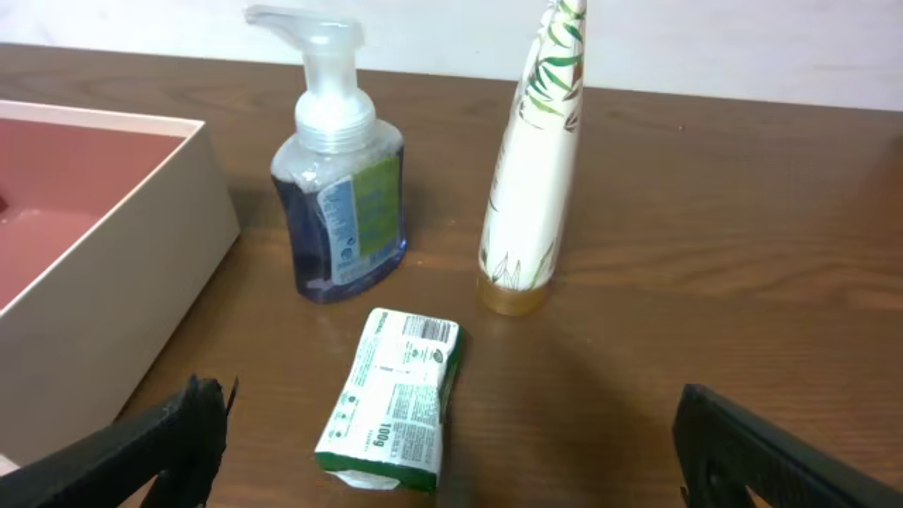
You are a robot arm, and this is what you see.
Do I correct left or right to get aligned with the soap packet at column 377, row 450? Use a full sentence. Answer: Horizontally, the soap packet is offset from the gripper to the left.
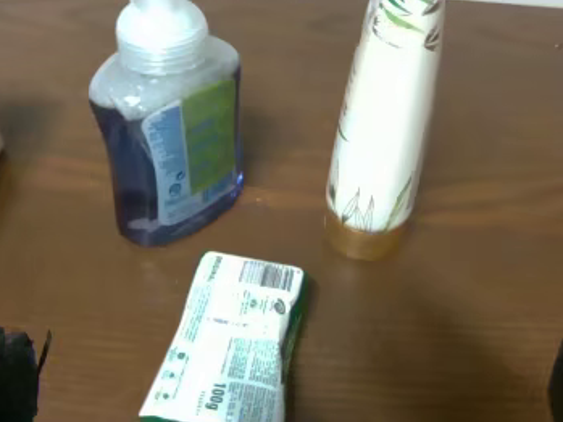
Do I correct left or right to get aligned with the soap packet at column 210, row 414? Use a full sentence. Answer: Horizontally, the soap packet is offset from the gripper to the left.
